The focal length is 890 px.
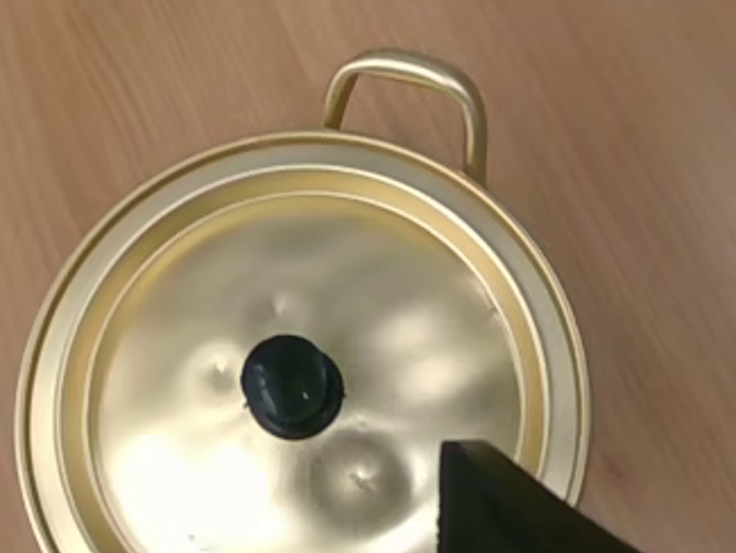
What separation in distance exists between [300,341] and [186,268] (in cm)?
6.3

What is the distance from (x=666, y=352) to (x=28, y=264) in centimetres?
25.8

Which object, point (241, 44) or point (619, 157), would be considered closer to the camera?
point (619, 157)

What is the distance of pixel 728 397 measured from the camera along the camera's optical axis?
324 millimetres

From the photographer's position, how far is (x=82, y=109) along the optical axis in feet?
1.269

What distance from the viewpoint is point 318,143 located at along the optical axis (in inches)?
11.46

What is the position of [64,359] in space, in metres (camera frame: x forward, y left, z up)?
(0.275, 0.097, -0.026)

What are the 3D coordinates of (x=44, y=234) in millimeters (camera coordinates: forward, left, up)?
(370, 140, 18)

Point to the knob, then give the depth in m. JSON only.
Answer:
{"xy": [291, 381], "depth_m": 0.237}

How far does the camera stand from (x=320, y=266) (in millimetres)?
283

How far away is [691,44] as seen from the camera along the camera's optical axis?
36.7 cm

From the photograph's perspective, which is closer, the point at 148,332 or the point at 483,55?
the point at 148,332

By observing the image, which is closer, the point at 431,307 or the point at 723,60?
the point at 431,307

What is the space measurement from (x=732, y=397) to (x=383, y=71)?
0.171 meters

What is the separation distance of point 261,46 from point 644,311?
7.70 inches

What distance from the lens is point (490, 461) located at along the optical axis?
10.9cm

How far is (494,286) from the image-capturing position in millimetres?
276

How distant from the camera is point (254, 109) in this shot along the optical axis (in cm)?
37.8

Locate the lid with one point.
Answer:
(218, 506)
